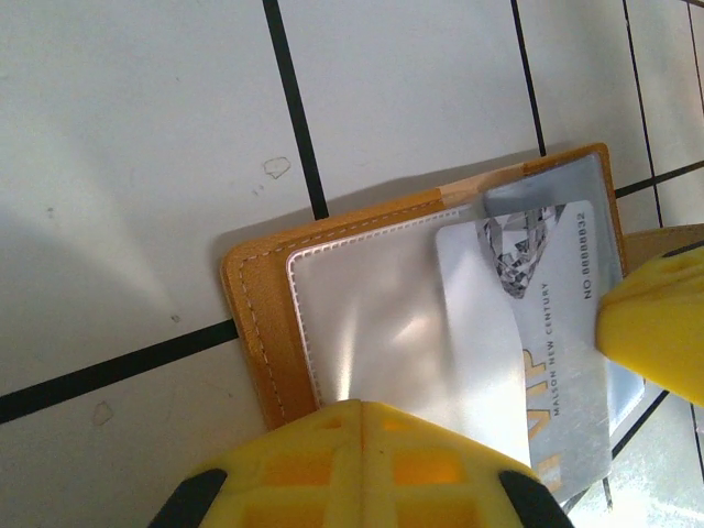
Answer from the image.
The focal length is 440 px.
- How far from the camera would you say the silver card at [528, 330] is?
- 11.6 centimetres
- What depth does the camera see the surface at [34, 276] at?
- 6.7 centimetres
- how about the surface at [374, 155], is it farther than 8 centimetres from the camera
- yes
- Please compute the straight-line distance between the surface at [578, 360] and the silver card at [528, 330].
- 2.4 centimetres
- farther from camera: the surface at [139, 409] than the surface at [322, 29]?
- no
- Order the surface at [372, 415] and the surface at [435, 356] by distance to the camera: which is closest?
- the surface at [372, 415]
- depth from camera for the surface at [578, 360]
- 12.6 centimetres
